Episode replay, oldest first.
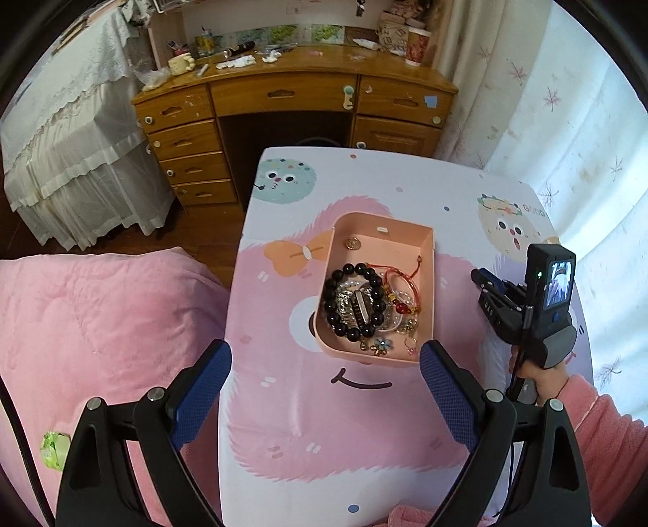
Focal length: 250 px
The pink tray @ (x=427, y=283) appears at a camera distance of 11.4 inches.
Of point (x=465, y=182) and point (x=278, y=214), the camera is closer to point (x=278, y=214).
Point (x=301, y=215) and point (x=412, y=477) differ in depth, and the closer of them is point (x=412, y=477).
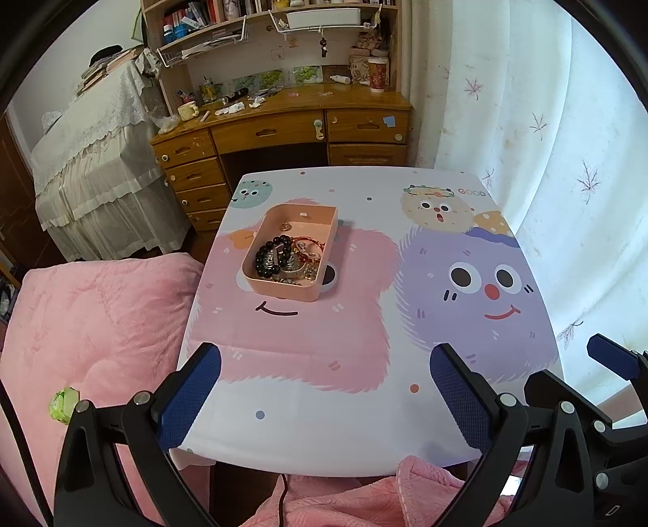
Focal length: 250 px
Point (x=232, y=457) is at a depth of 10.2 inches.
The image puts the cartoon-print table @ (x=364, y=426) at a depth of 11.0 inches.
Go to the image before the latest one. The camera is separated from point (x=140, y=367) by 14.6 inches.
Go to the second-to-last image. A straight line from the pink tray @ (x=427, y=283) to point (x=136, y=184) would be 47.1 inches long.
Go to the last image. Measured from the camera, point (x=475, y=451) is 9.2 inches away.
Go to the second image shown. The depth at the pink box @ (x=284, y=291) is 15.0 inches.
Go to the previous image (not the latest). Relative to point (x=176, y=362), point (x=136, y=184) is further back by 16.6 inches.
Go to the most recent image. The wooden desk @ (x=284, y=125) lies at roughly 34.3 inches from the camera.
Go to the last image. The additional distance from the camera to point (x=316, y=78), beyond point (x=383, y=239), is 24.7 inches.
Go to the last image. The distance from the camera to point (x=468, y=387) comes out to 3.0 inches.
